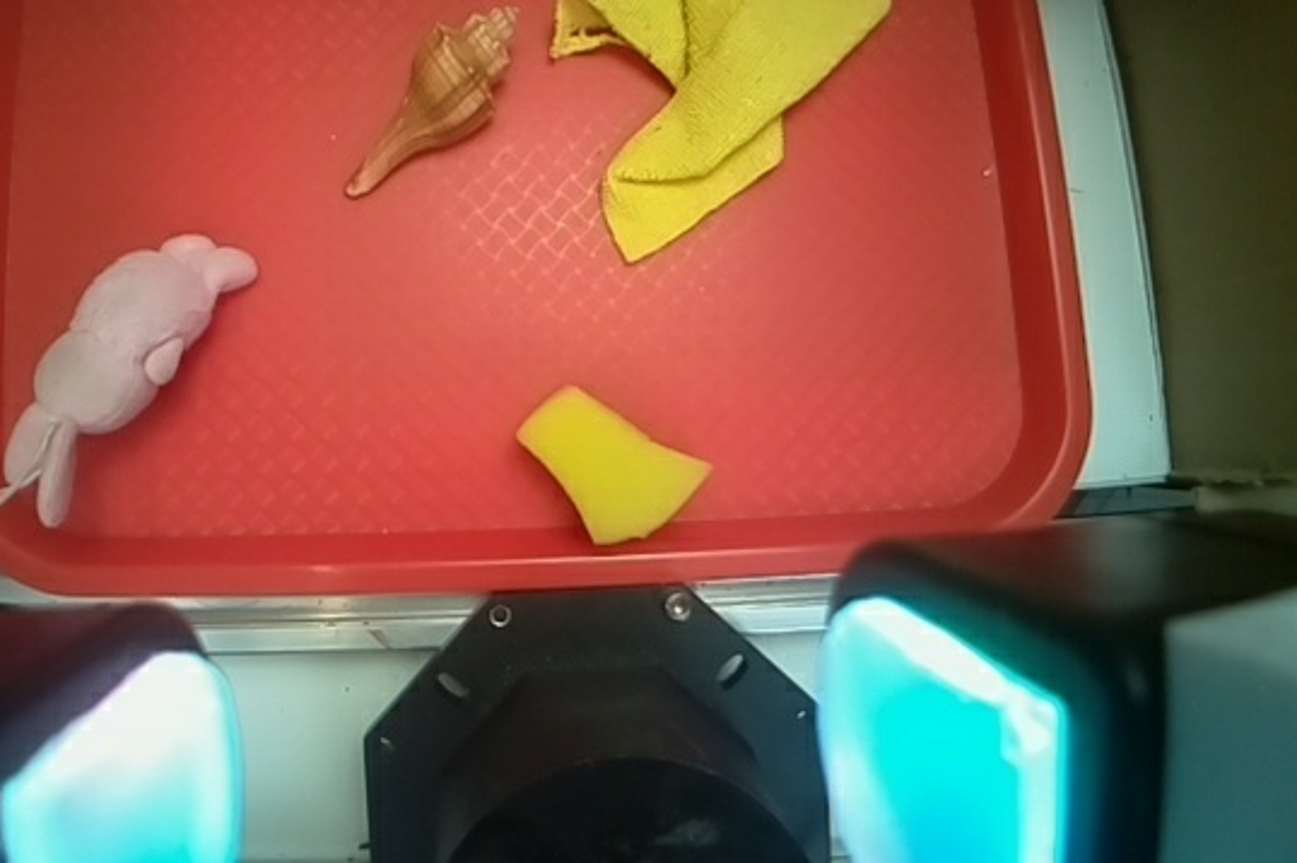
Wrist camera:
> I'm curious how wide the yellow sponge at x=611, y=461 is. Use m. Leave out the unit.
0.035
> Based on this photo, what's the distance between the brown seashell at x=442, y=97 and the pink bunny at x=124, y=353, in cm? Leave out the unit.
14.2
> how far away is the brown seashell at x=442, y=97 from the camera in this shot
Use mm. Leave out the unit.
291
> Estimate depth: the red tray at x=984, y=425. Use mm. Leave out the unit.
311
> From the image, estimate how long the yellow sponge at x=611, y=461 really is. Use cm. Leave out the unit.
6.0
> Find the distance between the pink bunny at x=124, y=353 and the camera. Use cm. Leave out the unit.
26.0
